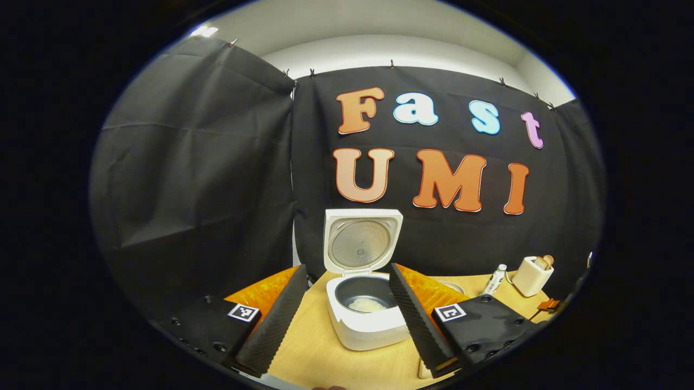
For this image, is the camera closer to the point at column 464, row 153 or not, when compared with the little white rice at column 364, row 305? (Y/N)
N
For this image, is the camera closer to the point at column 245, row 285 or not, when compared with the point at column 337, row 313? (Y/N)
N
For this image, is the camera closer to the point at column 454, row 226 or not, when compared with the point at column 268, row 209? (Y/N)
Y
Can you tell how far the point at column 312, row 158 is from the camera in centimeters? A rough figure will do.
About 102 cm from the camera.
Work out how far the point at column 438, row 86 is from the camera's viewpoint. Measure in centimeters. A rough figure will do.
I'd estimate 71 cm.
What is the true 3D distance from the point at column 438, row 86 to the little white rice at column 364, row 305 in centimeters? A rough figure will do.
126 cm
